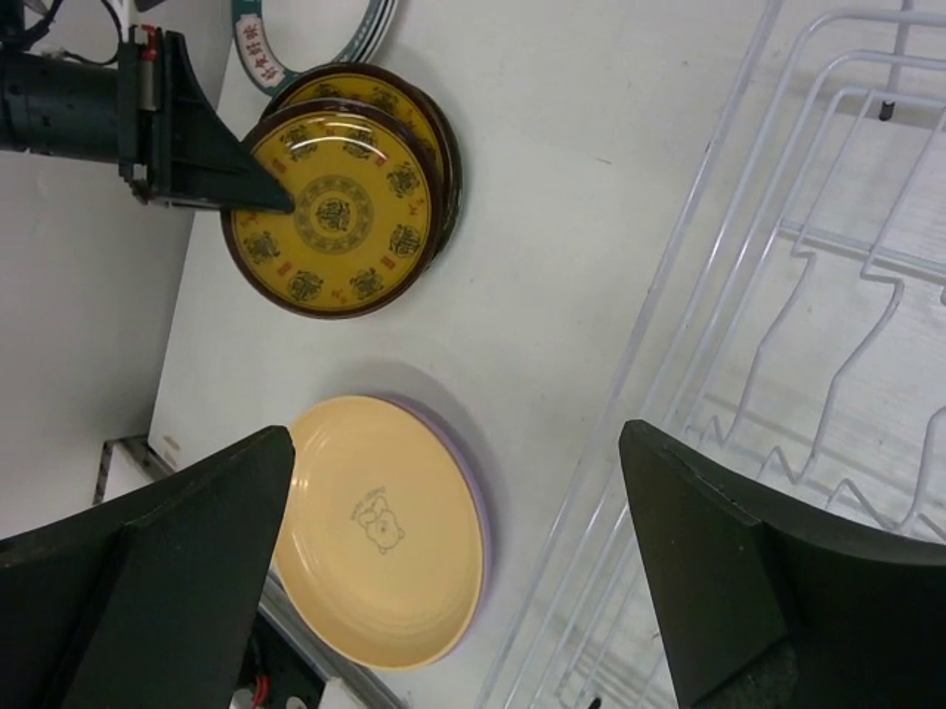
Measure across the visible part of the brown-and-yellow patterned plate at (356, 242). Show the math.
Actual span ~ 14.8 cm
Edges: (302, 314), (366, 105)
Span in the image = sqrt((366 - 302)**2 + (314 - 105)**2) = 219 px
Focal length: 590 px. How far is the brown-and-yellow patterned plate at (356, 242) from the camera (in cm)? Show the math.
Distance = focal length * actual span / span in the image = 590 * 14.8 / 219 = 39.9 cm
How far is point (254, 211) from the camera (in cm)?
40.4
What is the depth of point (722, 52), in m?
0.302
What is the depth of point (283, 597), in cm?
52.9
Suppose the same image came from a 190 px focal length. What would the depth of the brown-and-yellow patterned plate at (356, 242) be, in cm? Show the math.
Distance = focal length * actual span / span in the image = 190 * 14.8 / 219 = 12.8 cm
